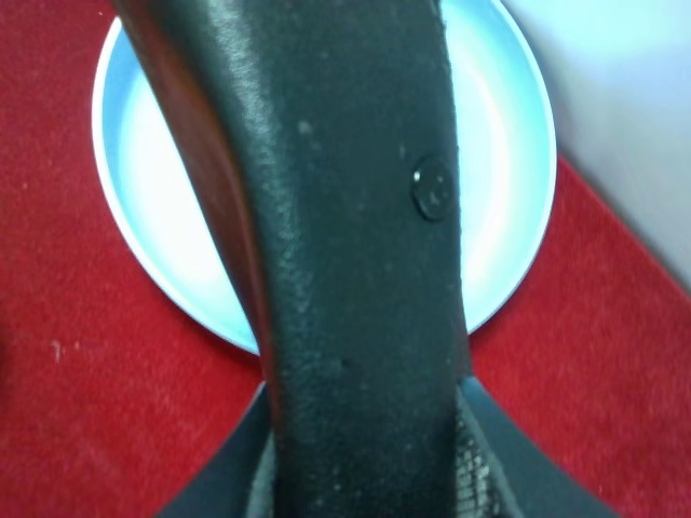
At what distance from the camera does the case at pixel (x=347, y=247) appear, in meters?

0.086

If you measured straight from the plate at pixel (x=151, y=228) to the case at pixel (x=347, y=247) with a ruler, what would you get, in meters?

0.207

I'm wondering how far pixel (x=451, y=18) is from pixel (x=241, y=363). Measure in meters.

0.200

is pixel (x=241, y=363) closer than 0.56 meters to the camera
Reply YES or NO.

YES

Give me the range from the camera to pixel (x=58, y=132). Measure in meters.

0.287

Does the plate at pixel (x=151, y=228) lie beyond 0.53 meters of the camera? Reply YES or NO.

NO

